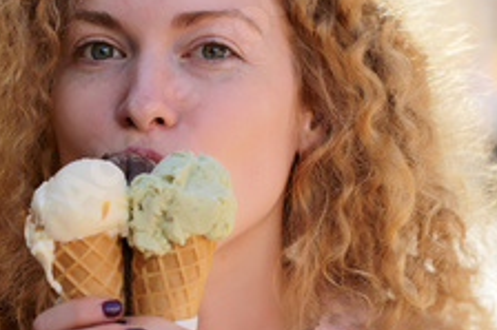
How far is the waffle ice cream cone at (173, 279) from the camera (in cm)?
164.5
